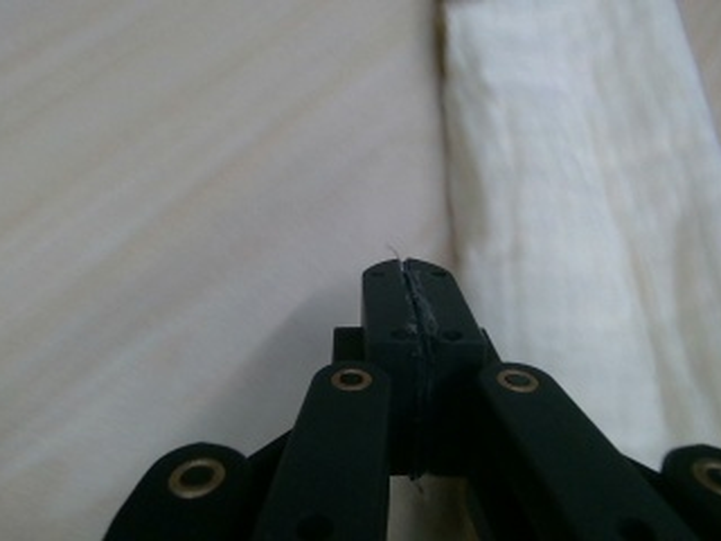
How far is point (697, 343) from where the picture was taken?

Maybe 12.8cm.

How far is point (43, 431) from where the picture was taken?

Maybe 11.9cm.

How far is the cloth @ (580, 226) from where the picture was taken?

Maybe 13.9cm.

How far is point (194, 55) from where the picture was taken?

Maybe 16.1cm.

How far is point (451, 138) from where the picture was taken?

Maybe 15.0cm.

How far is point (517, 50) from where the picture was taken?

Maybe 16.3cm.

